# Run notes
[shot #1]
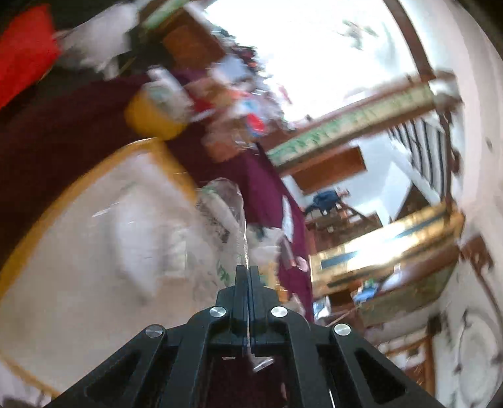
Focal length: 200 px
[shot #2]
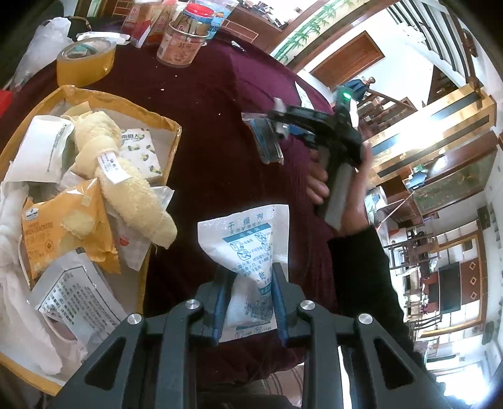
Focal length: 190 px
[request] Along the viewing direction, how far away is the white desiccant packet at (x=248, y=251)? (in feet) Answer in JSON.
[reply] {"result_ft": 0.4}
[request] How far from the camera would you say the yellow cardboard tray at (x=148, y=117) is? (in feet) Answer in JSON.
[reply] {"result_ft": 0.6}
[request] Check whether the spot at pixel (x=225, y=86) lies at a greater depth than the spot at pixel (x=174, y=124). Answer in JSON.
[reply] {"result": true}
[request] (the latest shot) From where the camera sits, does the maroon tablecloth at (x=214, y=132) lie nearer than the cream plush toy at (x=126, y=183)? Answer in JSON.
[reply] {"result": false}
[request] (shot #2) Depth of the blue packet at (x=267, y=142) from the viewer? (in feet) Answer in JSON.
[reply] {"result_ft": 1.0}
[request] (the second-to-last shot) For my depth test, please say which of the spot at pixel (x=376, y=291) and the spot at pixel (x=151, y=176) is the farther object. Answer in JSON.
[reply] {"result": "spot at pixel (x=376, y=291)"}
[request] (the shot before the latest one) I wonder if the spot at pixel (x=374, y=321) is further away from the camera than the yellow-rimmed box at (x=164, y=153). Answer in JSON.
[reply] {"result": true}
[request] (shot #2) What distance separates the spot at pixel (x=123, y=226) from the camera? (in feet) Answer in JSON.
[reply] {"result_ft": 0.4}
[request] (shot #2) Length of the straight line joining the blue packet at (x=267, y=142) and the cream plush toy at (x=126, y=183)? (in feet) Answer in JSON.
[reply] {"result_ft": 0.8}
